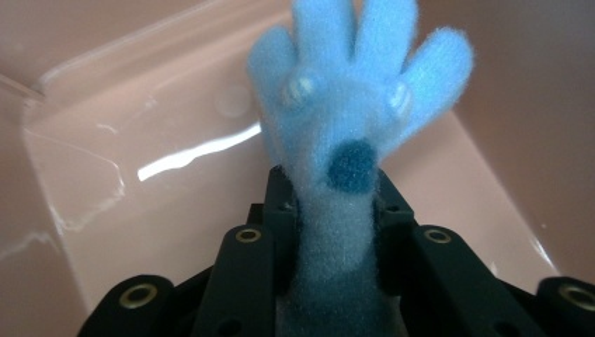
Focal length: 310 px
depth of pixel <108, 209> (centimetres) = 13.1
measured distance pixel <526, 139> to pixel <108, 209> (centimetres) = 17.4
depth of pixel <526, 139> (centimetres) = 11.8
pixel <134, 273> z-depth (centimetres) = 12.6
